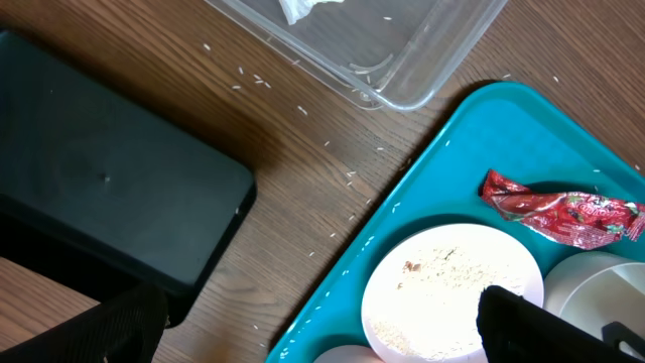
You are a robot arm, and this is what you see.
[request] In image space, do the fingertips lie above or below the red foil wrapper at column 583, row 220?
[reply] below
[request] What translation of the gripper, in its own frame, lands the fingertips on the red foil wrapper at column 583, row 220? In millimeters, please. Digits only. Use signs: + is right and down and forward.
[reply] 238, 90, 182
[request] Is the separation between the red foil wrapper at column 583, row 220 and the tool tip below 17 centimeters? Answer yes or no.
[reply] no
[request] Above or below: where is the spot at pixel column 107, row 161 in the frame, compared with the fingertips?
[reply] above
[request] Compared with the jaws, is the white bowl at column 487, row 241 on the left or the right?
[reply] right
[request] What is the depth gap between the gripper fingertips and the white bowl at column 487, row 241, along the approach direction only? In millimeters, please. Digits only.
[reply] 192
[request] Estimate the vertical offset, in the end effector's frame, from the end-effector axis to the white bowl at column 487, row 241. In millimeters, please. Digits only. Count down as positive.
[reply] 122
